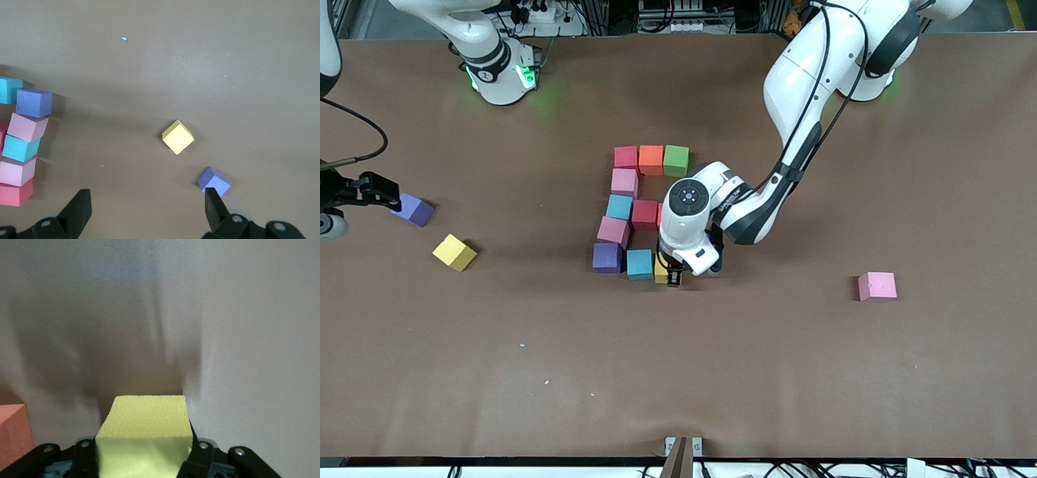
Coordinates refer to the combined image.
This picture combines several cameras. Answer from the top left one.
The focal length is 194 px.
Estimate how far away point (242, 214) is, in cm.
62.3
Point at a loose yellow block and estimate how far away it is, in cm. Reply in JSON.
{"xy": [177, 137], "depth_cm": 50.2}
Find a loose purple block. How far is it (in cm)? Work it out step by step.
Location: (213, 180)
Opposite edges: (202, 174), (224, 193)
Apparent span = √((224 − 202)² + (193 − 174)²) = 29 px
Real span ≈ 7.9 cm
Depth = focal length × real span / apparent span = 194 × 7.9 / 29 = 52.8 cm
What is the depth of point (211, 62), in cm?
52.1
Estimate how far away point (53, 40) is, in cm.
50.3
